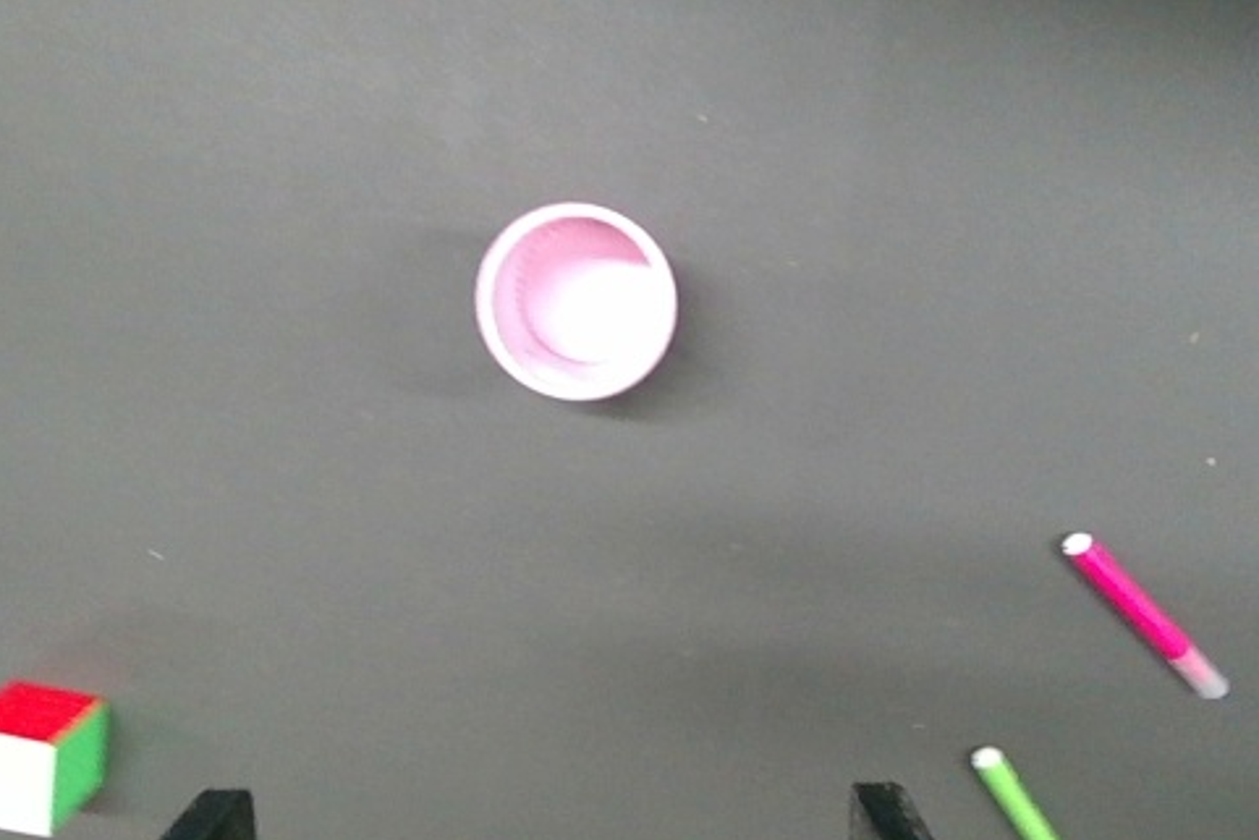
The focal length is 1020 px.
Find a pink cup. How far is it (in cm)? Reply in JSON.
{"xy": [574, 299], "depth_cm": 54.7}
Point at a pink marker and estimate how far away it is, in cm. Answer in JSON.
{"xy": [1079, 548], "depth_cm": 57.7}
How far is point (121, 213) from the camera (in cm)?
56.5
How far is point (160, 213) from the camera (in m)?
0.564
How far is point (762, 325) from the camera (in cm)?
56.5
